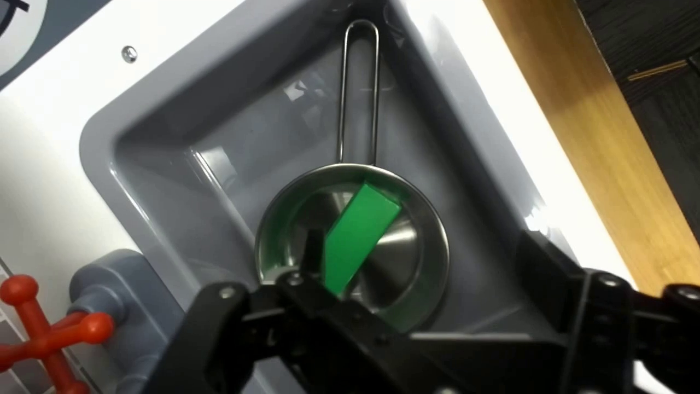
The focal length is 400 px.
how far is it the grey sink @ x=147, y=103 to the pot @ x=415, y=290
~18.8 cm.
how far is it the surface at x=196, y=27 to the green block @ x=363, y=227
~13.7 cm.
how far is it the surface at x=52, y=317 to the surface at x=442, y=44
~26.3 cm.
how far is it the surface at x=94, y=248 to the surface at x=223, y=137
~10.0 cm.
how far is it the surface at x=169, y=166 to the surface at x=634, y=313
~23.6 cm.
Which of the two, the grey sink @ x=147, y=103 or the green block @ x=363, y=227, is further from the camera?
The green block.
